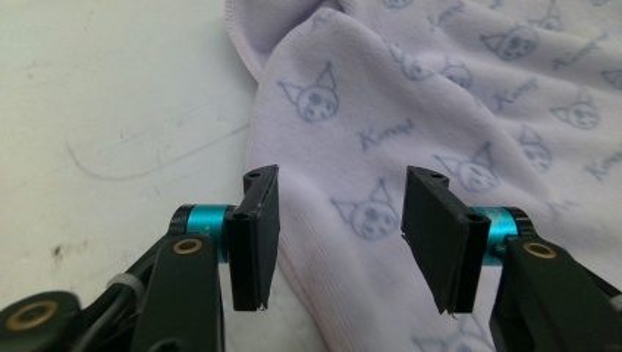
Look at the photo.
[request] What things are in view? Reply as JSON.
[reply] ["pale lilac printed cloth", "black and teal gripper", "whitish surface"]
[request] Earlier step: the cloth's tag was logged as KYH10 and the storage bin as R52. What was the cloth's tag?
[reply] The cloth's tag was KYH10.
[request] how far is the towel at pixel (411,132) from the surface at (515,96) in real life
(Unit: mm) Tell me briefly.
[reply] I'd say 75 mm.
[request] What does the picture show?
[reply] A black two-jawed gripper with teal parts is held over a pale lilac cloth with cartoon faces on it, lying on a whitish surface.
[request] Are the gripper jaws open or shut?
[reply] The gripper jaws are open.
